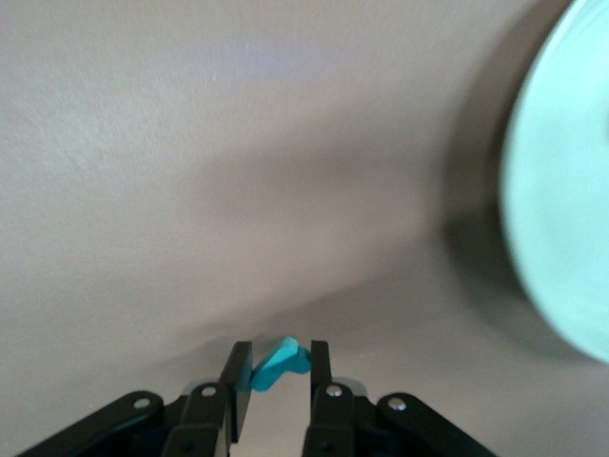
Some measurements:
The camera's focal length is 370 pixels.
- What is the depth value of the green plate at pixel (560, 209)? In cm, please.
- Depth: 17.3cm.
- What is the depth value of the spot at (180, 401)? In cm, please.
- Depth: 12.0cm.
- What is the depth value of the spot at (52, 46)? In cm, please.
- Depth: 14.6cm.
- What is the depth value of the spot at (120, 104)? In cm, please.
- Depth: 15.3cm.
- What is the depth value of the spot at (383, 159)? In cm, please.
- Depth: 16.7cm.
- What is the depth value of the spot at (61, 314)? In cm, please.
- Depth: 17.1cm.
